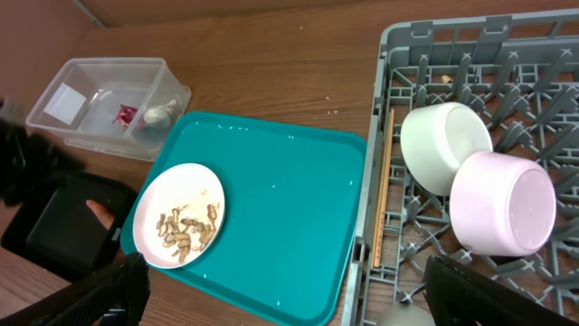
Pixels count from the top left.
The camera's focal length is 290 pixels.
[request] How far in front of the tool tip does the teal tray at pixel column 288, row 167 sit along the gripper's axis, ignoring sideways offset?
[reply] 38.4 centimetres
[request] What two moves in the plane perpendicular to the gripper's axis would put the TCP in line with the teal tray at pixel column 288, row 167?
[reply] 0.1 centimetres to the left and 14.7 centimetres down
